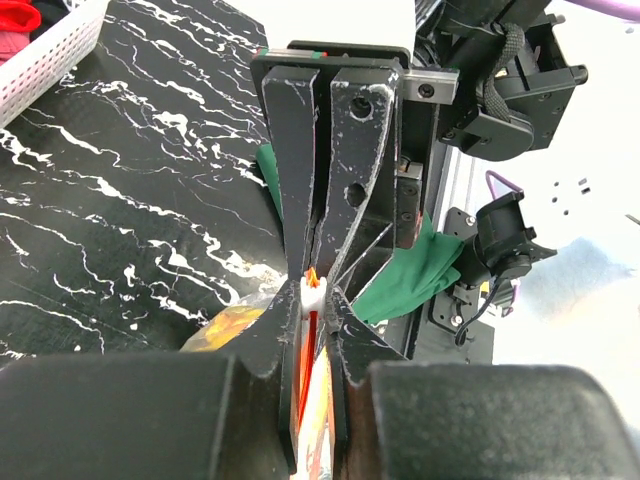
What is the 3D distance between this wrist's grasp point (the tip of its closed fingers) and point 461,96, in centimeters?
15.5

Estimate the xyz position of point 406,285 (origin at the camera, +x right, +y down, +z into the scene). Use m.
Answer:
(0.107, 0.052, 0.489)

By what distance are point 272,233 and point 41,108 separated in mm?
289

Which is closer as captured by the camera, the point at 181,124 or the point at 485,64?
the point at 485,64

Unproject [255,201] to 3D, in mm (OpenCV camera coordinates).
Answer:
(-82, -52, 484)

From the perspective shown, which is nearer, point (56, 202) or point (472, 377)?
point (472, 377)

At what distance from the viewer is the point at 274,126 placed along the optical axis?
14.7 cm

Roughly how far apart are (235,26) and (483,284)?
1.768 feet

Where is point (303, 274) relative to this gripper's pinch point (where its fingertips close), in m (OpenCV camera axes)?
(-0.006, -0.006, 0.014)

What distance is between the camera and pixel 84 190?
408 millimetres

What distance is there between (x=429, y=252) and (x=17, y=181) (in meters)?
0.478

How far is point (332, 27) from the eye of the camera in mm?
136

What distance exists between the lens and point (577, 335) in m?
0.607

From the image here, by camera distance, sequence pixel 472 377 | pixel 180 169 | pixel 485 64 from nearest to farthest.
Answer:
pixel 472 377
pixel 485 64
pixel 180 169

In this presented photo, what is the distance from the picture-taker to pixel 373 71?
0.132 metres

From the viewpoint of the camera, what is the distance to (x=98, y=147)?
433 mm

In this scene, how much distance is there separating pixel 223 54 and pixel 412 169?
0.494 metres

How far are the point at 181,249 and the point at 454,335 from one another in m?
0.358

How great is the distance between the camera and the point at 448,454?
0.029m

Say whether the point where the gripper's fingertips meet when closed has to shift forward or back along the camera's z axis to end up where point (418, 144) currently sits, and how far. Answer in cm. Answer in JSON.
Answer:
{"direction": "forward", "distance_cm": 2.6}

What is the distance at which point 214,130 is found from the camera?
1.651 feet

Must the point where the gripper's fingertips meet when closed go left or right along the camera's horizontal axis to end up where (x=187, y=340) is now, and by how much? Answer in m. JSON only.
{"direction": "left", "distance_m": 0.122}

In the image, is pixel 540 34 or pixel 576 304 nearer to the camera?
pixel 540 34

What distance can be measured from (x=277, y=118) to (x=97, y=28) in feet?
1.425

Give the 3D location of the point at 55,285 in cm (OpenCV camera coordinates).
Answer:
(-24.9, 3.9, 36.1)

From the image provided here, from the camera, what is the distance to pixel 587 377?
3.4 centimetres

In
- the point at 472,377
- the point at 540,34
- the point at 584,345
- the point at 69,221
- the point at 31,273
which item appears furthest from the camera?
the point at 584,345
